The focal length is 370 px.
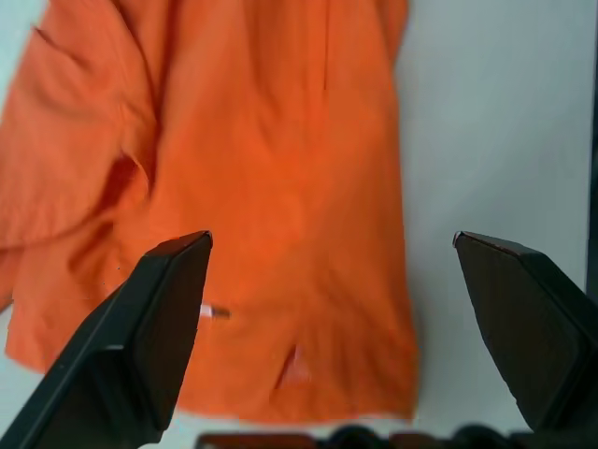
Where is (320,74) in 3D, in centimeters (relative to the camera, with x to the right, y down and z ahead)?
(1.2, -7.5, 18.2)

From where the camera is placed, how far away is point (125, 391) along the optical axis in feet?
0.203

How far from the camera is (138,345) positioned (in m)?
0.060

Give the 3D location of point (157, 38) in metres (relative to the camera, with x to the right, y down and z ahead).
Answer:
(-0.083, -0.113, 0.219)

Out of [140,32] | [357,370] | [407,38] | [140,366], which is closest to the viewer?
[140,366]

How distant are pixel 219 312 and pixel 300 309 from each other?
0.132 feet

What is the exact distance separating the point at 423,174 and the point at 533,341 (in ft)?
0.340

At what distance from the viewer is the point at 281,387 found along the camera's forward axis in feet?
0.516

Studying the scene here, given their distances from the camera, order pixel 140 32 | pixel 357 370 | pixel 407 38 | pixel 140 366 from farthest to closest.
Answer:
pixel 140 32 → pixel 407 38 → pixel 357 370 → pixel 140 366

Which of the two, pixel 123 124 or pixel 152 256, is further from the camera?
pixel 123 124

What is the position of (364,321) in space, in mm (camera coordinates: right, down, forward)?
(29, 40, 155)

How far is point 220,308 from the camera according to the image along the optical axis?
17.5 cm

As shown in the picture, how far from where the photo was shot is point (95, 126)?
21.2 cm

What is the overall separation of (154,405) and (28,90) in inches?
10.32

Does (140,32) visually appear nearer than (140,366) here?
No

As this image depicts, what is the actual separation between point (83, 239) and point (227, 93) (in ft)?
0.369

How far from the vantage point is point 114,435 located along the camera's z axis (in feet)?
0.204

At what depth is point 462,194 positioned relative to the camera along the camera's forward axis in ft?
0.511

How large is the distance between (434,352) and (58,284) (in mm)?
194

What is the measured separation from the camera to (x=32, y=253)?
21.2cm

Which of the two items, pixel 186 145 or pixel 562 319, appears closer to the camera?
pixel 562 319

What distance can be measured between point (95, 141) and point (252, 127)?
96 millimetres

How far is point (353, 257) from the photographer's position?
16.1 centimetres
